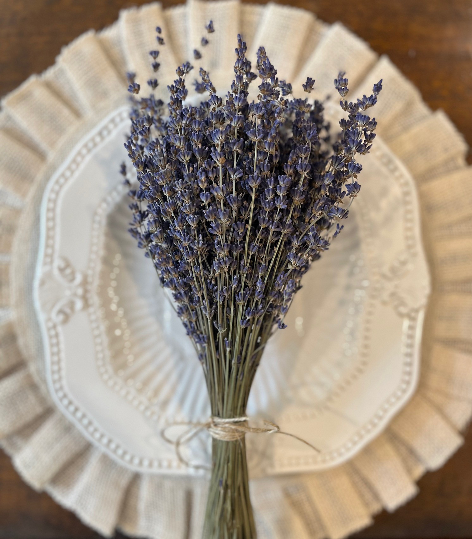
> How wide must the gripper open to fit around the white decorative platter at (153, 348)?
around 10.9 inches
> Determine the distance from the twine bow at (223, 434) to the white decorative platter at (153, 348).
around 4.2 inches
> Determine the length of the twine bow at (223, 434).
around 3.8 inches
